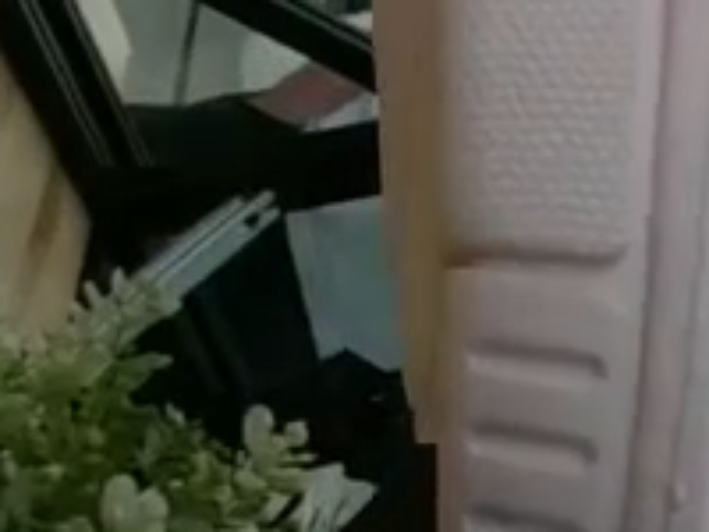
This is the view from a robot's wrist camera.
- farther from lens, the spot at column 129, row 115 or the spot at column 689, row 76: spot at column 129, row 115
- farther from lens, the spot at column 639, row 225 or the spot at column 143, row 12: spot at column 143, row 12
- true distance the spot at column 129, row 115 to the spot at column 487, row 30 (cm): 65
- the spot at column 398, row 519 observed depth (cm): 9
